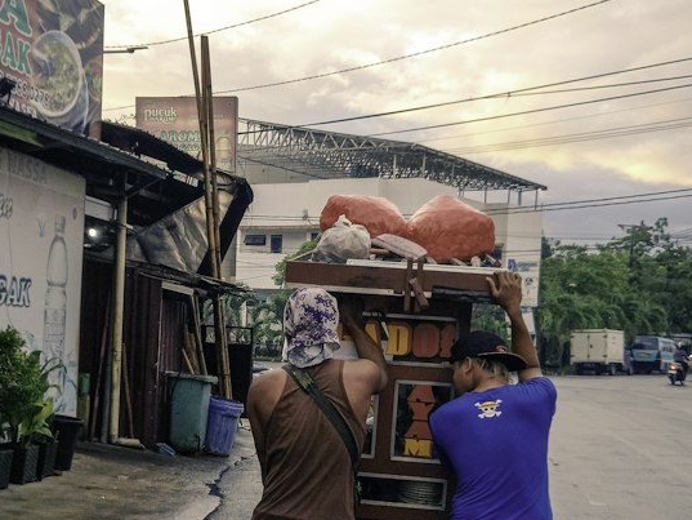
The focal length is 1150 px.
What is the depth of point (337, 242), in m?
5.148
